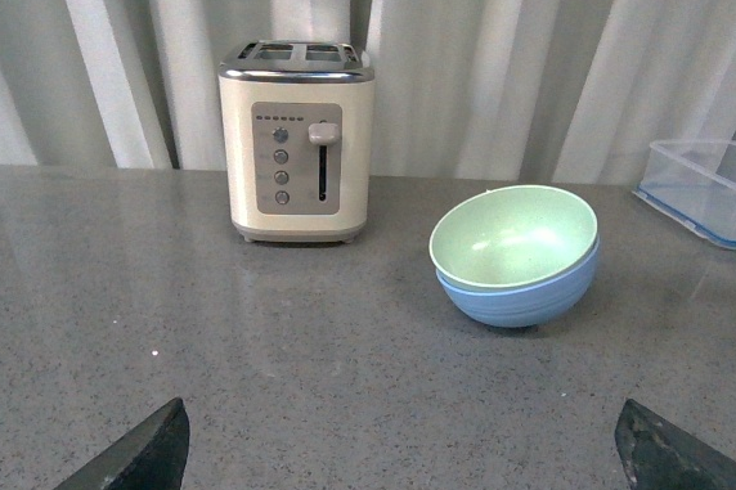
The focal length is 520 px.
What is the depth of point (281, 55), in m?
0.545
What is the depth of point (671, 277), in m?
0.544
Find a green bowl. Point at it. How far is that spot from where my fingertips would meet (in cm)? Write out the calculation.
Where the fingertips would meet: at (394, 418), depth ~ 10.2 cm
Green bowl: at (511, 237), depth ~ 48.6 cm
Ahead = object depth - fingertip depth = 48.6 - 10.2 = 38.4 cm
Right of the fingertips ~ 14.5 cm
Down from the fingertips ~ -9.0 cm
Total distance = sqrt(ahead**2 + right**2 + down**2) = sqrt(38.4**2 + 14.5**2 + (-9.0)**2) = 42.0 cm
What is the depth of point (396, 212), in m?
0.667
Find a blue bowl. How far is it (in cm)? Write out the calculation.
Position in the image: (532, 305)
Edge pixels: (454, 304), (593, 276)
Size in the image = sqrt((593 - 454)**2 + (304 - 276)**2) = 142 px
Actual size ~ 11.0 cm
Distance = focal length * actual size / size in the image = 520 * 11.0 / 142 = 40.3 cm
